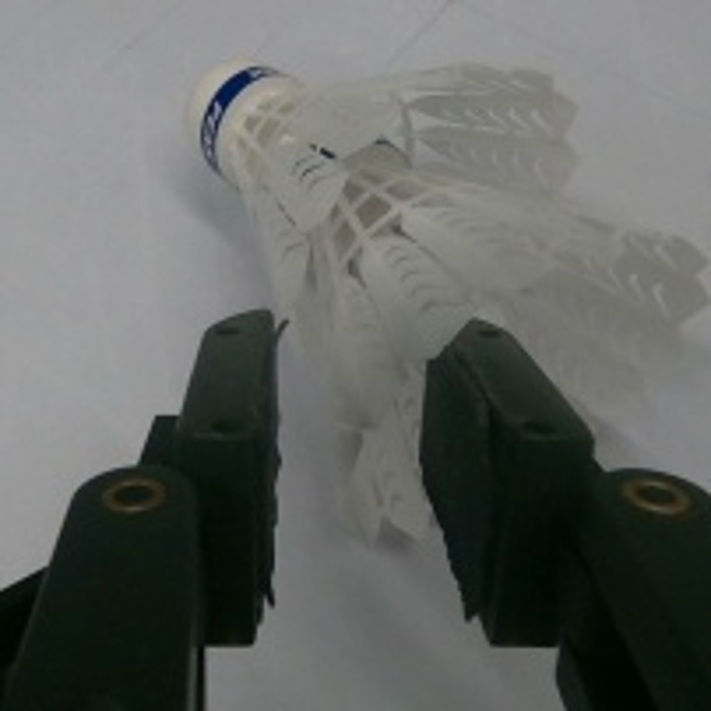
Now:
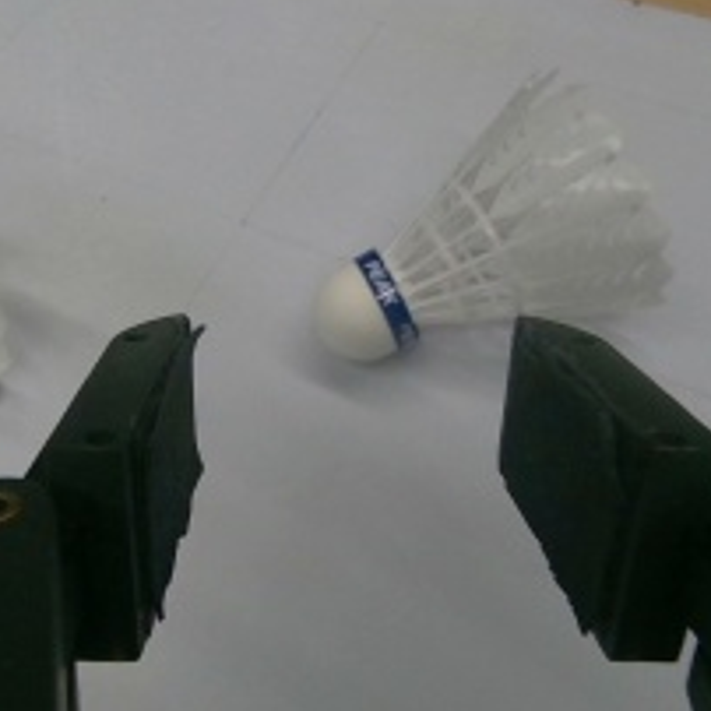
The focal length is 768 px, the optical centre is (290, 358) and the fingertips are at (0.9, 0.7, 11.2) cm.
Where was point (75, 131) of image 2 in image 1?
[657, 57]
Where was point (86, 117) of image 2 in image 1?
[669, 38]
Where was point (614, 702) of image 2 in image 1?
out of view
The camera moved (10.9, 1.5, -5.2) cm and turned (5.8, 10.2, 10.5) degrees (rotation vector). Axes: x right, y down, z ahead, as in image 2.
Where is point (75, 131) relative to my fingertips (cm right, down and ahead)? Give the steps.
Same point in image 1: (657, 57)
Lens distortion: small
Without the rotation = (657, 57) rotated by (-5.8, -10.2, -10.5) degrees = (444, 114)
Disparity in x = 444 - 75 = 369 px
Pixels from centre = 444 - 290 = 154 px
Depth = (focal length * move right - pixels from centre * move ahead) / disparity = (768 * 10.9 - 154 * (-5.2)) / 369 = (8371.2 - (-800.8)) / 369 = 9172 / 369 = 24.9 cm
Right of the camera = (x - centre x) * depth / focal length = (75 - 290) * 24.9 / 768 = -7.0 cm
Down from the camera = (y - centre y) * depth / focal length = (131 - 358) * 24.9 / 768 = -7.4 cm
Offset = (right, down, depth) - fingertips = (-7.0, -7.4, 24.9) - (0.9, 0.7, 11.2) = (-7.9, -8.1, 13.7) cm
Would the fingertips close on that exact spot? no
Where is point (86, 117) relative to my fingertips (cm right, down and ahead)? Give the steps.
Same point in image 1: (669, 38)
Lens distortion: small
Without the rotation = (669, 38) rotated by (-5.8, -10.2, -10.5) degrees = (451, 97)
Disparity in x = 451 - 86 = 365 px
Pixels from centre = 451 - 290 = 161 px
Depth = (focal length * move right - pixels from centre * move ahead) / disparity = (768 * 10.9 - 161 * (-5.2)) / 365 = (8371.2 - (-837.2)) / 365 = 9208.4 / 365 = 25.2 cm
Right of the camera = (x - centre x) * depth / focal length = (86 - 290) * 25.2 / 768 = -6.7 cm
Down from the camera = (y - centre y) * depth / focal length = (117 - 358) * 25.2 / 768 = -7.9 cm
Offset = (right, down, depth) - fingertips = (-6.7, -7.9, 25.2) - (0.9, 0.7, 11.2) = (-7.6, -8.6, 14.0) cm
Would the fingertips close on that exact spot? no
